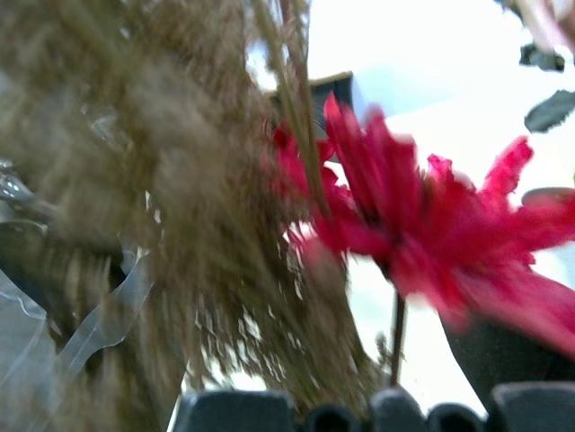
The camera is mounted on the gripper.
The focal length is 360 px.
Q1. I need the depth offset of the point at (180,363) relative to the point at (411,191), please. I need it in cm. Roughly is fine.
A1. 3 centimetres.

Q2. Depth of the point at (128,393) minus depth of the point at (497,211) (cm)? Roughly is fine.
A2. Depth difference is 3 centimetres.

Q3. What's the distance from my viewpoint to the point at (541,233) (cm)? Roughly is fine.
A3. It's 5 centimetres away.

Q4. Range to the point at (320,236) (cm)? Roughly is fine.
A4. I'd say 6 centimetres.

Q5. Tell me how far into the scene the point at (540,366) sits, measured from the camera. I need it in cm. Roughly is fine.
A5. Its depth is about 9 centimetres.

